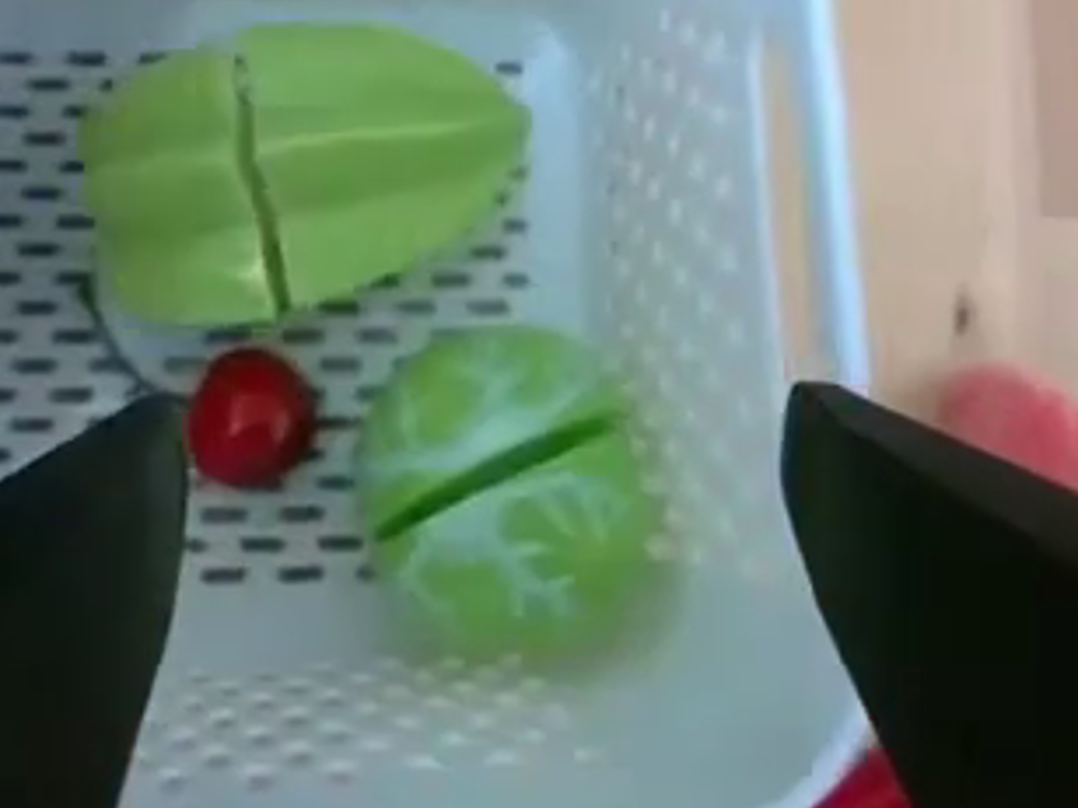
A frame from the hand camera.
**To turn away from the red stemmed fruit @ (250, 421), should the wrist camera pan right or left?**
right

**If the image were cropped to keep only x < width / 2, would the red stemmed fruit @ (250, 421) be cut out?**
no

